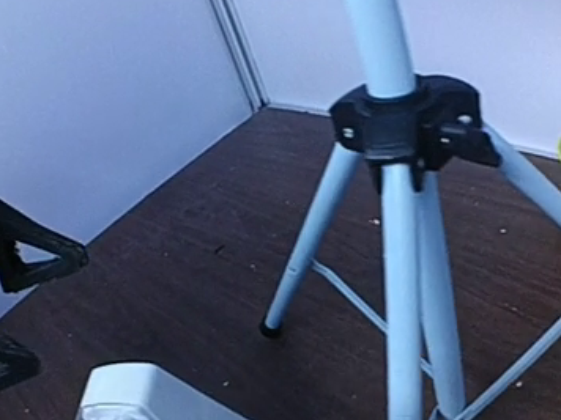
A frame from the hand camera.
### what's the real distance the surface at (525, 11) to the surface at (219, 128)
55.0 centimeters

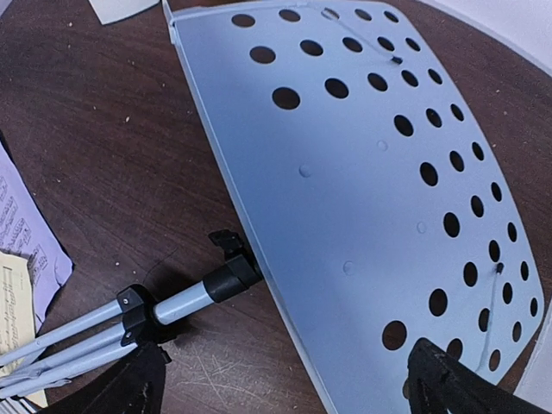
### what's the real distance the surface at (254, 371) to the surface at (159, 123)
25.5 centimeters

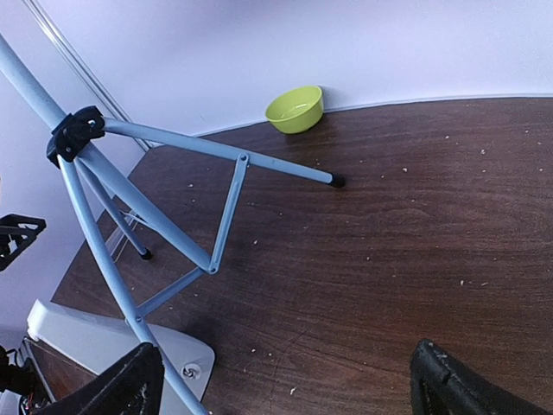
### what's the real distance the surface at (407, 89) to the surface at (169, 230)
44.2 centimeters

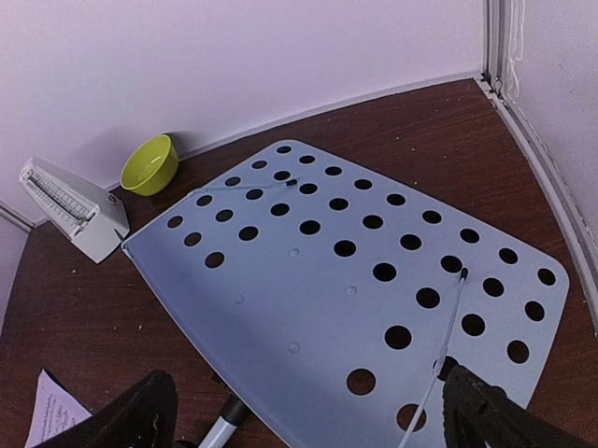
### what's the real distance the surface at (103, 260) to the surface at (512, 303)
57.4 centimeters

